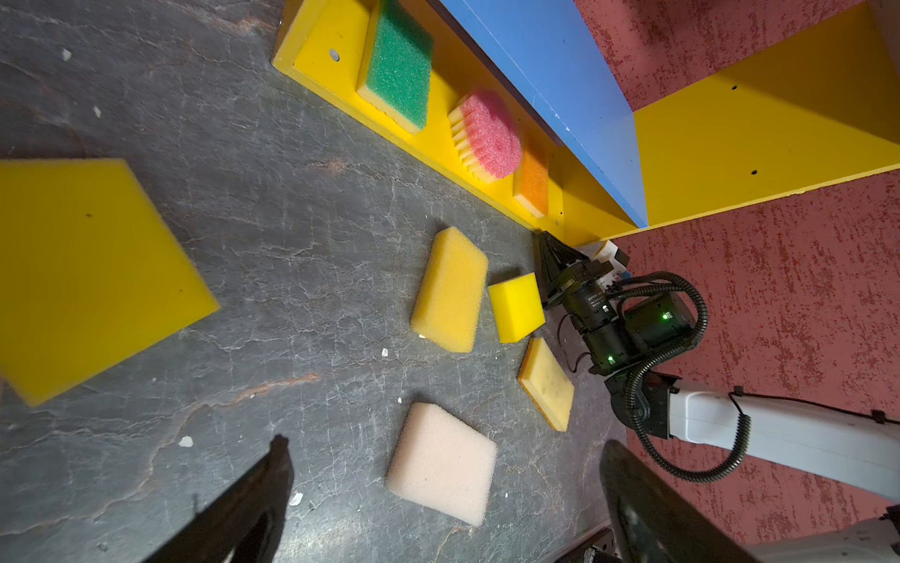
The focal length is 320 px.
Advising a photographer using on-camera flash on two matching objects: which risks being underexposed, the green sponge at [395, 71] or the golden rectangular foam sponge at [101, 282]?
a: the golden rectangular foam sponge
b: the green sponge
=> b
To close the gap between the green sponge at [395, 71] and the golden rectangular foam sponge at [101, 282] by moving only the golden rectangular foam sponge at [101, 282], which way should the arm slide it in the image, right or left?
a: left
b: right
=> b
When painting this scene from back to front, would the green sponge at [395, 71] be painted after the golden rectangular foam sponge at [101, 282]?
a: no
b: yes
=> a
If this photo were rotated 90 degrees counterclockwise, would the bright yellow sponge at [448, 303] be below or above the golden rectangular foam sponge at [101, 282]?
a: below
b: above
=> b
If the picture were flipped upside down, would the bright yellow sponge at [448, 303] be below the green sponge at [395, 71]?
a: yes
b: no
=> b
